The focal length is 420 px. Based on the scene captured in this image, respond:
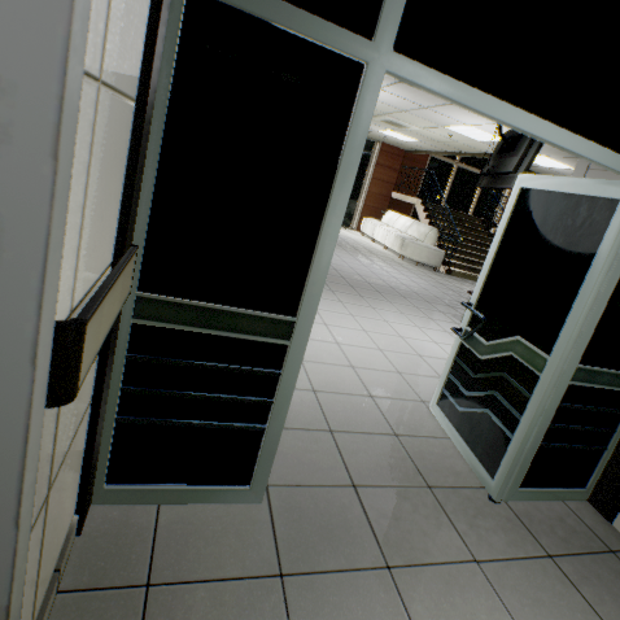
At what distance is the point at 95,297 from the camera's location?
103 cm

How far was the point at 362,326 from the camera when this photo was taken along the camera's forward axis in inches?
198

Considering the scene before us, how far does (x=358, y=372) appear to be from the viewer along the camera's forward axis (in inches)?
148

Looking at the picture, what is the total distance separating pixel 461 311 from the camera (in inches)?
285

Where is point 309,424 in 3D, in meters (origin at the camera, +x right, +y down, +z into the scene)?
(0.01, 0.76, 2.81)

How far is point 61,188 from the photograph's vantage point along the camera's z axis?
2.16ft

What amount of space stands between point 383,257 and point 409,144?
462 centimetres

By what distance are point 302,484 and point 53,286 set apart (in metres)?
1.87

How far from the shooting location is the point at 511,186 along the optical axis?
4.49 m

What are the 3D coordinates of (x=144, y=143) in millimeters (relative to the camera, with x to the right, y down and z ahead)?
(-511, -526, 1347)

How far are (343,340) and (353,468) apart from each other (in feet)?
6.67

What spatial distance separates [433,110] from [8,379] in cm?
832

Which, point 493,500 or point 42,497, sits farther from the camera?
point 493,500

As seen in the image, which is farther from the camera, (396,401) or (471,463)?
(396,401)

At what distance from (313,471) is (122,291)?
1.54 meters

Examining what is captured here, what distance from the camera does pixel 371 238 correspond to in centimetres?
1464

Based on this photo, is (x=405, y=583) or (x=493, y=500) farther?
(x=493, y=500)

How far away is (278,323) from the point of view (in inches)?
70.0

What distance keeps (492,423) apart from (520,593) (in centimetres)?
97

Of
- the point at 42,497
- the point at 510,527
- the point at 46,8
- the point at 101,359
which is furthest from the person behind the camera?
the point at 510,527

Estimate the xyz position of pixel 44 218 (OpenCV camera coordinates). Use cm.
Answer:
(-38, -13, 64)

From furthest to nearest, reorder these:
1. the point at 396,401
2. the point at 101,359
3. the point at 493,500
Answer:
the point at 396,401
the point at 493,500
the point at 101,359

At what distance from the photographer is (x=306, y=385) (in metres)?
3.30
